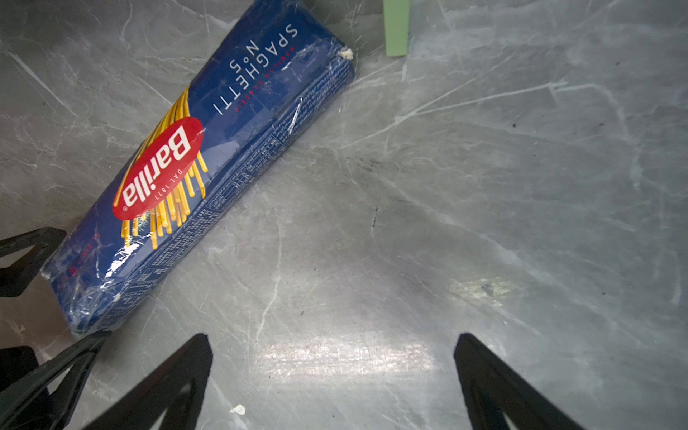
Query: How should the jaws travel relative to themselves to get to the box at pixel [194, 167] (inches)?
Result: left: 3.5 in, up: 1.5 in, forward: 3.5 in
